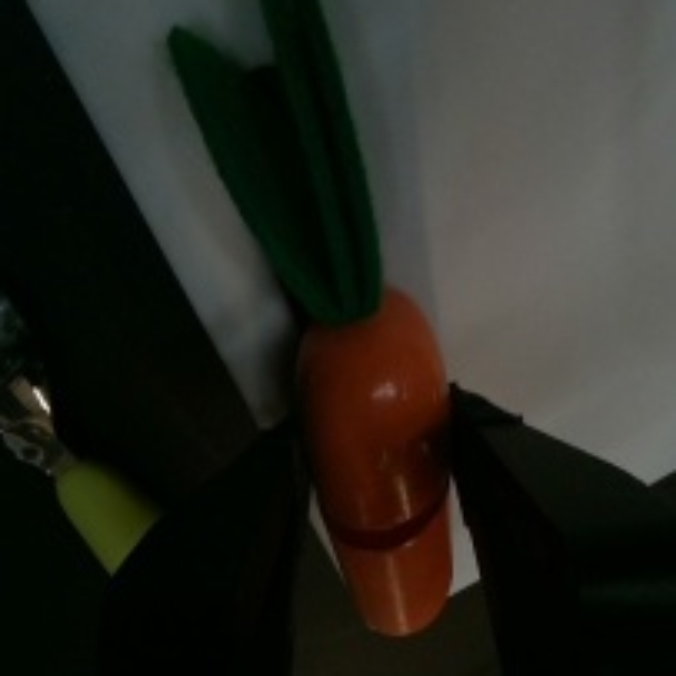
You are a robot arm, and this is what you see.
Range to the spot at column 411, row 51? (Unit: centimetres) approx. 10.4 cm
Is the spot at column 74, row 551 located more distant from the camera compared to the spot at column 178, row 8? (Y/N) Y
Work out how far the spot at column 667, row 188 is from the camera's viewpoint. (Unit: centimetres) approx. 12.9 cm
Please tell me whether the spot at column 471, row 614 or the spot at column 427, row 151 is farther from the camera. the spot at column 471, row 614
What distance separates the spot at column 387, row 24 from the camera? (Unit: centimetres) approx. 10.1 cm
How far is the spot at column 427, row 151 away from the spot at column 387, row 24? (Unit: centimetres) approx. 2.3 cm
